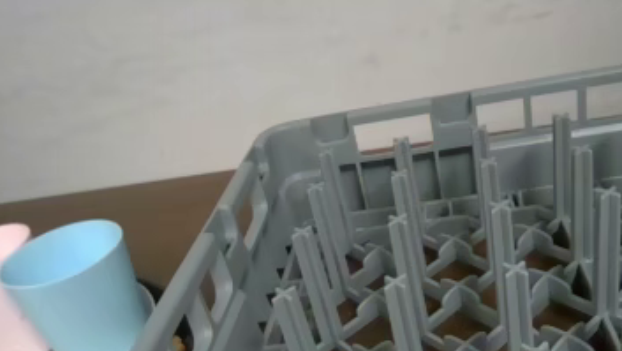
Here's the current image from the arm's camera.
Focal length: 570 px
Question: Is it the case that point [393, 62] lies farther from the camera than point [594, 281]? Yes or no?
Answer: Yes

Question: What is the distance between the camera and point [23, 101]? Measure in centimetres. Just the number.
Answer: 69.4

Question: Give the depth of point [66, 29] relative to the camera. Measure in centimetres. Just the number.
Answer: 64.6

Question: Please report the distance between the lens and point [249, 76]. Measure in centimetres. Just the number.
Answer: 63.1

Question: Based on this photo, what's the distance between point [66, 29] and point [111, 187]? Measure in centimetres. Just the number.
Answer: 19.0

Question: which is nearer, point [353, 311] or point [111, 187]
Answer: point [353, 311]

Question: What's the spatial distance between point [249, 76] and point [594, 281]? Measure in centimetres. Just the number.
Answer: 42.8

